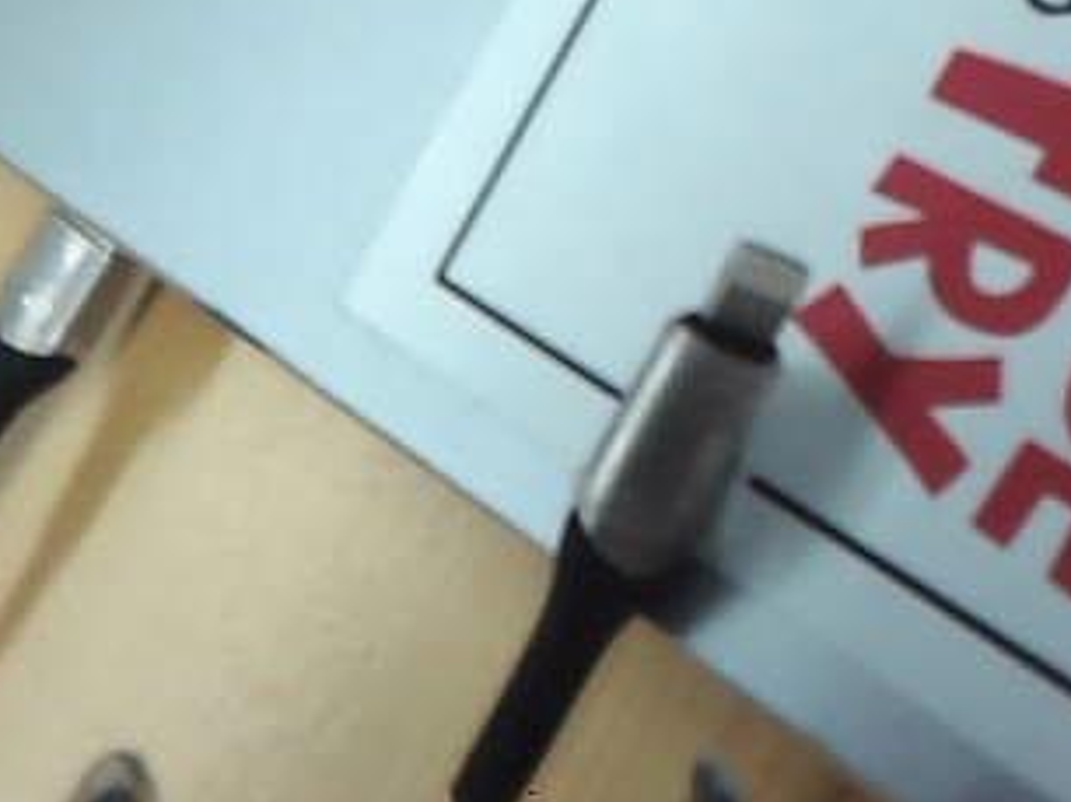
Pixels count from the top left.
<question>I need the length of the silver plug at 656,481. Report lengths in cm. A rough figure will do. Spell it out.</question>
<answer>three centimetres</answer>
